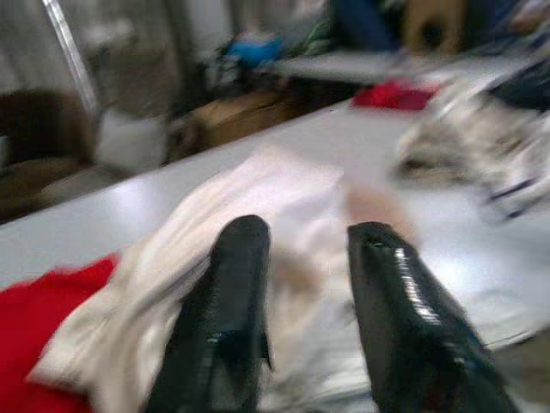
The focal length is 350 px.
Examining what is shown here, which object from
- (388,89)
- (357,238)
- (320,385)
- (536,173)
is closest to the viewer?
(357,238)

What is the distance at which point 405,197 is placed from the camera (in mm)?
494

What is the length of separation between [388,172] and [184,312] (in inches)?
21.31

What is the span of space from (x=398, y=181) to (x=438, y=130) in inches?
4.95

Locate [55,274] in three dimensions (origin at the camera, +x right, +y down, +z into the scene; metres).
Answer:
(-0.256, 0.076, 0.406)

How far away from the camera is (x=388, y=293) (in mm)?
68

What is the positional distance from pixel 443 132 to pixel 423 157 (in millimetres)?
72

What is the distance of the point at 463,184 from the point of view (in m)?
0.503

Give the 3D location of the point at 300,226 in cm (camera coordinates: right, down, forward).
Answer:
(2.0, 1.6, 31.0)

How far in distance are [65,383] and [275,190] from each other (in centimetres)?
23.0

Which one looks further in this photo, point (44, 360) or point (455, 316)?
point (44, 360)

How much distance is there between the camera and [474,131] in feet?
1.861

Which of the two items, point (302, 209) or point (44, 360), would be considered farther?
point (302, 209)

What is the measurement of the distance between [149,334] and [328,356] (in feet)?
0.412

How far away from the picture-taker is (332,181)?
37.0 cm

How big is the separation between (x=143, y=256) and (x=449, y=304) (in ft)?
0.930

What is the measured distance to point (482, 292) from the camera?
332 mm

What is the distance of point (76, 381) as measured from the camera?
23.8 centimetres

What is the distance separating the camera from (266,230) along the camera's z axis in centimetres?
9.4

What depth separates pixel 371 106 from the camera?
2.872 ft

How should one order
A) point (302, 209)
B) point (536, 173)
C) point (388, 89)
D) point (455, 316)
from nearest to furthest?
point (455, 316), point (302, 209), point (536, 173), point (388, 89)

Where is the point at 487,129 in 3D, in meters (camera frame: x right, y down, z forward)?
(0.340, -0.127, 0.567)

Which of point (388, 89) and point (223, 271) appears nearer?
point (223, 271)
